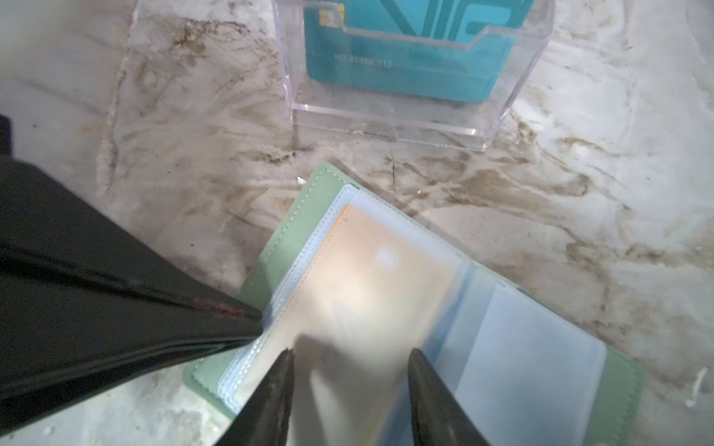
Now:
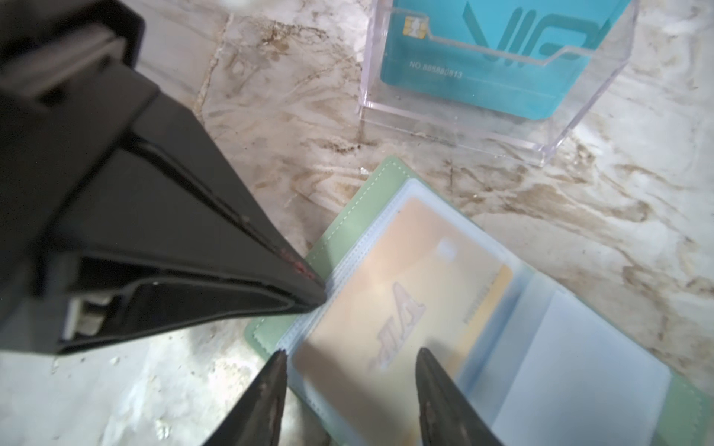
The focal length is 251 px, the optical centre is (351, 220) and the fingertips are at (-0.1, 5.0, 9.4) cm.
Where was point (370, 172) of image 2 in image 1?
[306, 181]
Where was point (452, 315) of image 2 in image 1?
[395, 326]
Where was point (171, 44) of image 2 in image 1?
[69, 59]
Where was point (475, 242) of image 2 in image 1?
[415, 246]
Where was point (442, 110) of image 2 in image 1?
[378, 103]
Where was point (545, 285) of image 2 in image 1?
[487, 281]
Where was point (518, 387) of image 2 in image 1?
[470, 385]
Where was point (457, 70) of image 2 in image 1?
[385, 59]
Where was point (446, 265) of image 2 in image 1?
[387, 273]
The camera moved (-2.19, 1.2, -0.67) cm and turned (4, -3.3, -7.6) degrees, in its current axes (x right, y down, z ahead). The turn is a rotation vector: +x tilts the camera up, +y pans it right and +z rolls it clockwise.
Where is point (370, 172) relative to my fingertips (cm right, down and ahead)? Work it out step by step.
Same point in image 1: (306, 181)
Lens distortion: small
Without the rotation = (306, 181) rotated by (-4, 3.3, 7.6) degrees = (325, 194)
Shift in x = 325 − 370 = -45 px
Pixels from centre = 325 − 351 = -26 px
Depth = (focal length × move right − pixels from centre × move ahead) ÷ shift = (251 × (-2.19) − (-26) × (-0.67)) ÷ (-45) = (-549.69 − 17.42) ÷ (-45) = -567.11 ÷ (-45) = 12.6 cm
Right of the camera = (x − centre x) × depth ÷ focal length = (370 − 351) × 12.6 ÷ 251 = 1.0 cm
Down from the camera = (y − centre y) × depth ÷ focal length = (172 − 220) × 12.6 ÷ 251 = -2.4 cm
From the fingertips = (right, down, depth) − fingertips = (1.0, -2.4, 12.6) − (-0.1, 5.0, 9.4) = (1.1, -7.4, 3.2) cm
Would the fingertips close on that exact spot? no
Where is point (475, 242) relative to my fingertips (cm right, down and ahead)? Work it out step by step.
Same point in image 1: (415, 246)
Lens distortion: small
Without the rotation = (415, 246) rotated by (-4, 3.3, 7.6) degrees = (426, 274)
Shift in x = 426 − 475 = -49 px
Pixels from centre = 426 − 351 = 75 px
Depth = (focal length × move right − pixels from centre × move ahead) ÷ shift = (251 × (-2.19) − 75 × (-0.67)) ÷ (-49) = (-549.69 − (-50.25)) ÷ (-49) = -499.44 ÷ (-49) = 10.2 cm
Right of the camera = (x − centre x) × depth ÷ focal length = (475 − 351) × 10.2 ÷ 251 = 5.0 cm
Down from the camera = (y − centre y) × depth ÷ focal length = (242 − 220) × 10.2 ÷ 251 = 0.9 cm
From the fingertips = (right, down, depth) − fingertips = (5.0, 0.9, 10.2) − (-0.1, 5.0, 9.4) = (5.1, -4.1, 0.8) cm
Would the fingertips close on that exact spot? no
